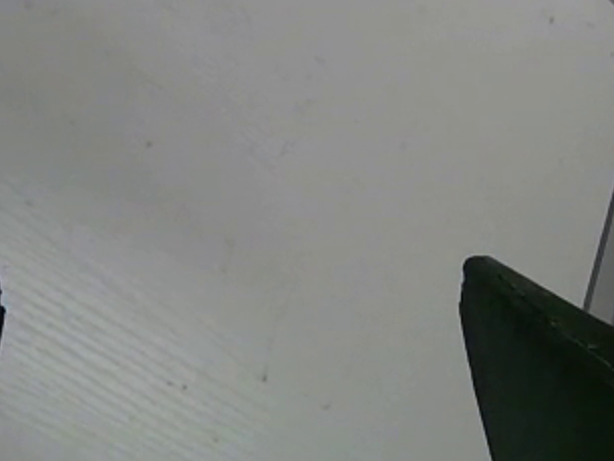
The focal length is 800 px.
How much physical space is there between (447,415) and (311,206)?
13.4 cm

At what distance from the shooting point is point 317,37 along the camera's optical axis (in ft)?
1.447

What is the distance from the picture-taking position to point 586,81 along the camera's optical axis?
562mm

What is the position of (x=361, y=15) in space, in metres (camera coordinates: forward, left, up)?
(0.462, -0.032, 0.127)

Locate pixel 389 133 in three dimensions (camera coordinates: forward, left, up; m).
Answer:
(0.455, -0.046, 0.055)

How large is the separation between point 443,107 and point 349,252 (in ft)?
0.394

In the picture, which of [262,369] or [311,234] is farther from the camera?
[311,234]

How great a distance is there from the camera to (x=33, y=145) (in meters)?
0.343

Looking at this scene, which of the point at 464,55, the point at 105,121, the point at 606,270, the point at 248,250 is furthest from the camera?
the point at 606,270

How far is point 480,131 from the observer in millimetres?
494

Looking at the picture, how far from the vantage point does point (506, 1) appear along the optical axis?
53.5 cm

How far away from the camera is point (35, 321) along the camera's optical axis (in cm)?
33.0

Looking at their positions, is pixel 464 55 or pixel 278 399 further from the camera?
pixel 464 55

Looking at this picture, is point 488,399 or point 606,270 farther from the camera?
point 606,270

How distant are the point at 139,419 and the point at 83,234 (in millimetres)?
84

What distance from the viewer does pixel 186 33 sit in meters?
0.396

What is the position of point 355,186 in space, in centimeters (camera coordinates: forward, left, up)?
(43.4, -2.6, 2.4)

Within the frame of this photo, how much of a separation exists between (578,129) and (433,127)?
0.130 metres

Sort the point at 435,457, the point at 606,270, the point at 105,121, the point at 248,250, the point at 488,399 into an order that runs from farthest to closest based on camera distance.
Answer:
the point at 606,270
the point at 435,457
the point at 248,250
the point at 105,121
the point at 488,399

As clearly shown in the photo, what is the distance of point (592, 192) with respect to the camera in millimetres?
538

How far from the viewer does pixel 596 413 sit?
93 mm

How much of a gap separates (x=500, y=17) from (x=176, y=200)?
0.275 m
